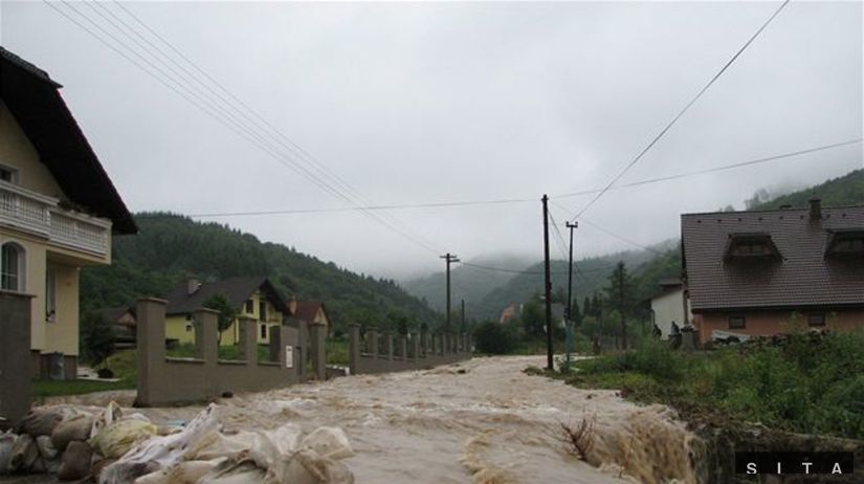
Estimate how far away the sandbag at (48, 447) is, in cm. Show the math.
Opposite edges: (39, 435), (52, 460)
Real size ~ 27.9 cm
Apparent size = sqrt((52 - 39)**2 + (460 - 435)**2) = 28 px
Focal length ~ 830 px
Distance from the camera = focal length * real size / apparent size = 830 * 27.9 / 28 = 827.0 cm
